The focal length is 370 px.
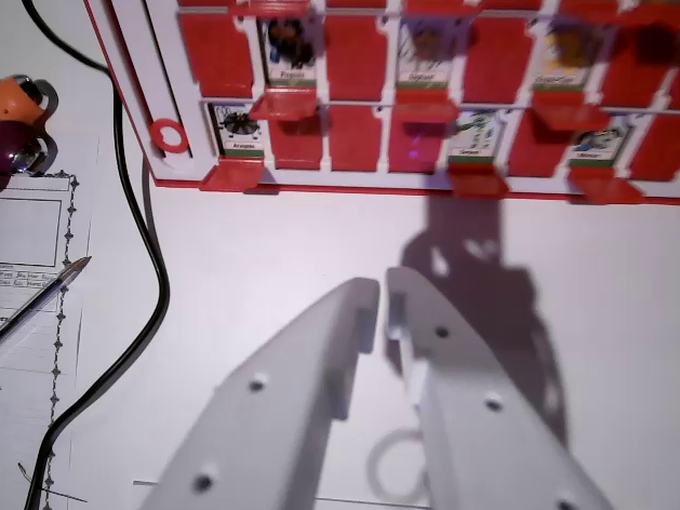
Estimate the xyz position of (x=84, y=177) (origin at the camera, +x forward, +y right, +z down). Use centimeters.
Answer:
(23.7, -16.1, -4.9)

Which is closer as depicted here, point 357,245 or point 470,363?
point 470,363

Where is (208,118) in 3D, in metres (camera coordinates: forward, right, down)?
(0.195, -0.069, -0.072)

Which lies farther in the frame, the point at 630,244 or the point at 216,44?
the point at 630,244

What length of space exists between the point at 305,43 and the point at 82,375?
8.93 inches

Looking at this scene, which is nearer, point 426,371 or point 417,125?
point 426,371

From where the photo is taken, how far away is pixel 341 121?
191 millimetres

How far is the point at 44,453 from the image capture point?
22.4 centimetres

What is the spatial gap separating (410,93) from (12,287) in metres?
0.27

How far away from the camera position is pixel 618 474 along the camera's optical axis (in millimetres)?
206

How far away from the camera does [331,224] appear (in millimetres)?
225

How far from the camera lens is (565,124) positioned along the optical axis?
0.522 feet

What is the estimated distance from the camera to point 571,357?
8.35 inches

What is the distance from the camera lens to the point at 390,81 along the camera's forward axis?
0.18 m

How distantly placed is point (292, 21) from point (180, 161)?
102 mm

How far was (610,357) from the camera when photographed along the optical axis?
8.30 inches

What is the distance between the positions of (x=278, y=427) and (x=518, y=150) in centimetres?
19.2

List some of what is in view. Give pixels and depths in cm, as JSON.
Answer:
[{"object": "desk", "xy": [264, 245], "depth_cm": 22.7}, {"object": "red board", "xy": [350, 72], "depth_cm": 17.4}]
